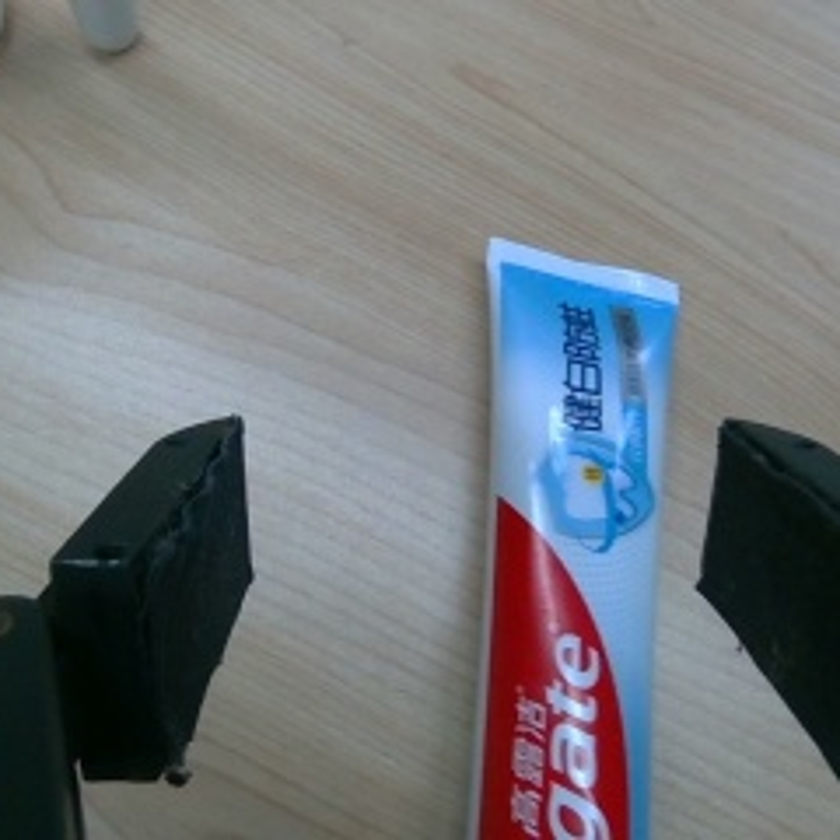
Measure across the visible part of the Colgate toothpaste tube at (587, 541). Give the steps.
True size: about 3.9 cm
Opposite edges: (492, 539), (657, 544)
Size in pixels = sqrt((657 - 492)^2 + (544 - 539)^2) = 165 px
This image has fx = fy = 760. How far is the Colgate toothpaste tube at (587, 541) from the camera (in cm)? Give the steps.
Depth = focal length * true size / size in pixels = 760 * 3.9 / 165 = 18.0 cm
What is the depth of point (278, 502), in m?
0.19
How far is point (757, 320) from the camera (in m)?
0.23
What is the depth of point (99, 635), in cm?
6.7
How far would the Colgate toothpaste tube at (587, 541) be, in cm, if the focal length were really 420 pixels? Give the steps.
Depth = focal length * true size / size in pixels = 420 * 3.9 / 165 = 9.9 cm
